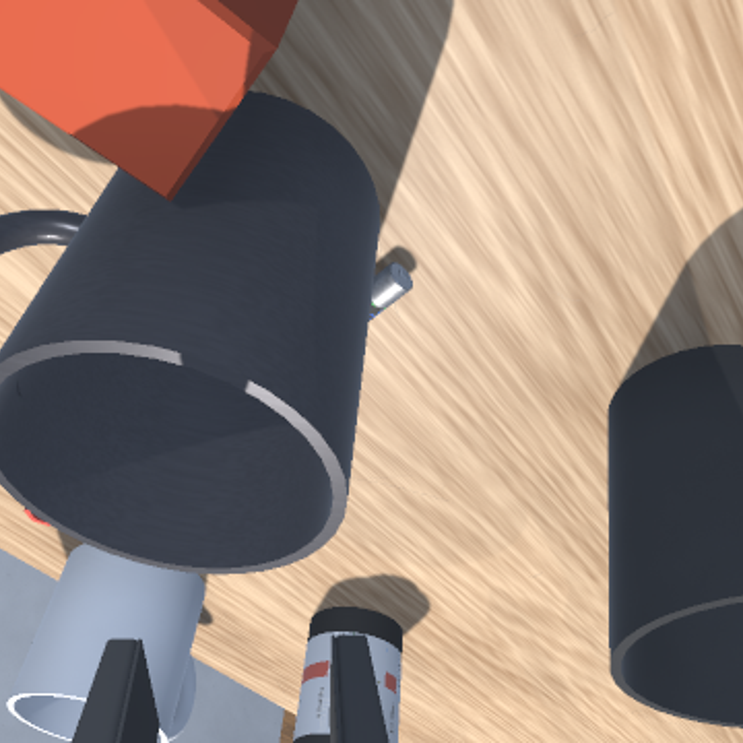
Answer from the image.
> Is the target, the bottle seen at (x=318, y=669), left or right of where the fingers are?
Right
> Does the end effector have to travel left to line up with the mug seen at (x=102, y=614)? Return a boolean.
True
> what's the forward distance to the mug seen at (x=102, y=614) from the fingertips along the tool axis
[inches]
6 in
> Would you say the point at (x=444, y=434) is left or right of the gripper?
Right
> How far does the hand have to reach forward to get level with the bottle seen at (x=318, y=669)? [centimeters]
16 cm
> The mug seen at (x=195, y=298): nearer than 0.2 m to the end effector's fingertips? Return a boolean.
True
